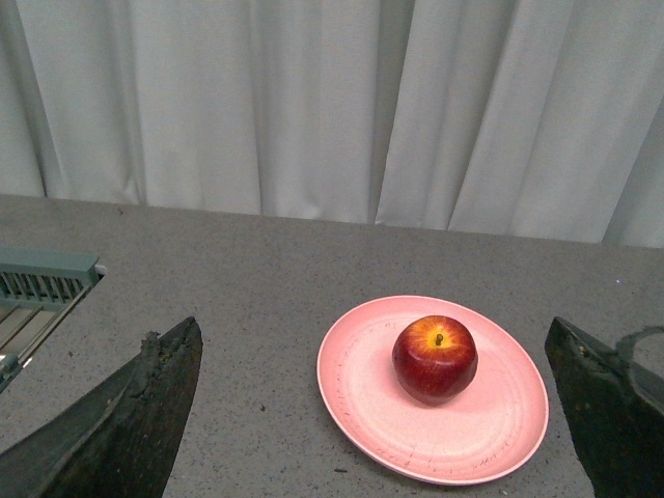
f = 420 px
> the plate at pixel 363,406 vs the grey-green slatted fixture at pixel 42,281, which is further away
The grey-green slatted fixture.
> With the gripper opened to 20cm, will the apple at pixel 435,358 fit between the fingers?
Yes.
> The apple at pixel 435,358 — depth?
37cm.
